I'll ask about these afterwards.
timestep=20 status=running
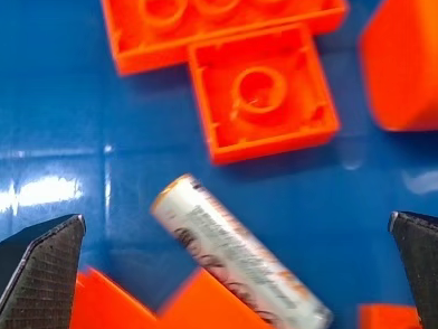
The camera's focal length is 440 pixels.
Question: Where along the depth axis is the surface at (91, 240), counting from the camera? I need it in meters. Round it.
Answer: Approximately 0.12 m.

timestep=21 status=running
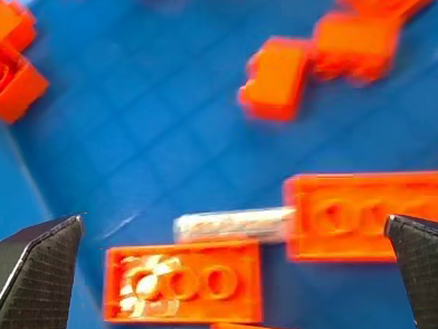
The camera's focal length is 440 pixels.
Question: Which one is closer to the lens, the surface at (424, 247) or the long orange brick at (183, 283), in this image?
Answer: The closer one is the surface at (424, 247).

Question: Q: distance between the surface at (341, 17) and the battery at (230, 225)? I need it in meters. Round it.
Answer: 0.10 m or so.

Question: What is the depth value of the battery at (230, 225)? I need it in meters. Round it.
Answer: Roughly 0.17 m from the viewpoint.

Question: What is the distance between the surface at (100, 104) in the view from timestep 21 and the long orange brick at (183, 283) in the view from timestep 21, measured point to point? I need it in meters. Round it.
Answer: approx 0.11 m

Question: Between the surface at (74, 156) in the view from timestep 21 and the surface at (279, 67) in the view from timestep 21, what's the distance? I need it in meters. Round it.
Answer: Estimated: 0.11 m.

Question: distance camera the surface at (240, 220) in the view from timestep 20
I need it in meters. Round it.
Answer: 0.12 m or so.

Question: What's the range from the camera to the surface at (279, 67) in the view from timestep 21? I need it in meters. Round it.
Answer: 0.19 m from the camera.

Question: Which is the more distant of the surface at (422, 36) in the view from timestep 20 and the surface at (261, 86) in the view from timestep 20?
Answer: The surface at (261, 86) in the view from timestep 20, it's more distant.

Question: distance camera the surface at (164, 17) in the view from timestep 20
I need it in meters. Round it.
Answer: It's 0.13 m away.

